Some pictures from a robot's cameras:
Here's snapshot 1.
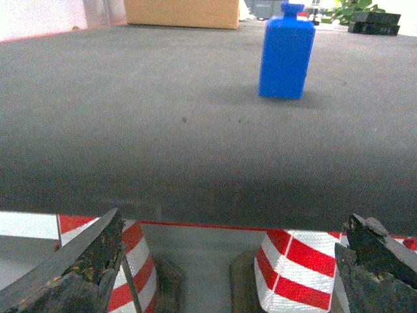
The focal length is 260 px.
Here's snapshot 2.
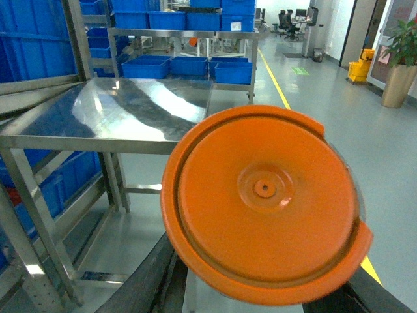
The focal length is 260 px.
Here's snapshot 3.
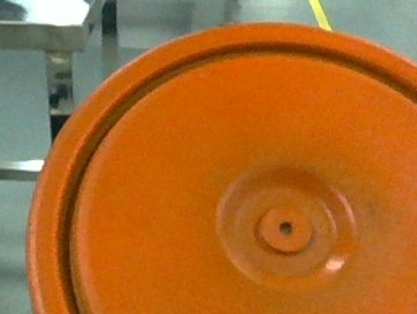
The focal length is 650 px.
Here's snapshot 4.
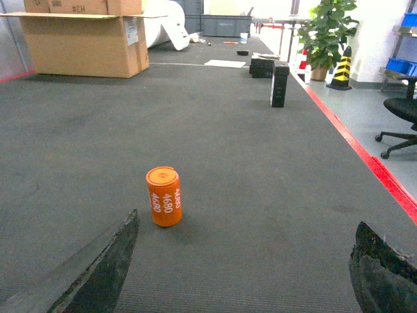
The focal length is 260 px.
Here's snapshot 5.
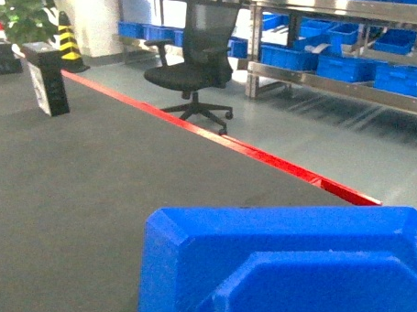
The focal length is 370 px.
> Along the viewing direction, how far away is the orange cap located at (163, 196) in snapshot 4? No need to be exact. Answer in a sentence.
The orange cap located at (163, 196) in snapshot 4 lies at roughly 36 cm from the camera.
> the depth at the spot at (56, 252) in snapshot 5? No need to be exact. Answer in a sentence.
Seen from the camera, the spot at (56, 252) in snapshot 5 lies at a depth of 43 cm.
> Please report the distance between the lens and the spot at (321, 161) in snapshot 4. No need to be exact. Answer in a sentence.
Along the camera's viewing axis, the spot at (321, 161) in snapshot 4 is 58 cm out.
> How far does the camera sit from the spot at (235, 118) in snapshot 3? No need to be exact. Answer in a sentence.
The spot at (235, 118) in snapshot 3 appears at a camera distance of 7 cm.
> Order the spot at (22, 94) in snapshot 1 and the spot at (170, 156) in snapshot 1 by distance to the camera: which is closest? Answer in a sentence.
Weighing the spot at (22, 94) in snapshot 1 against the spot at (170, 156) in snapshot 1 for camera distance, the nearer is the spot at (170, 156) in snapshot 1.
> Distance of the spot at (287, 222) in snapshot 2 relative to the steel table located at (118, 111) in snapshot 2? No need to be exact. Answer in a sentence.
The Euclidean distance from the steel table located at (118, 111) in snapshot 2 to the spot at (287, 222) in snapshot 2 measures 83 cm.
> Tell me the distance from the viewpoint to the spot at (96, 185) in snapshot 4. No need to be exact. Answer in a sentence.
The estimated depth of the spot at (96, 185) in snapshot 4 from the camera is 48 cm.
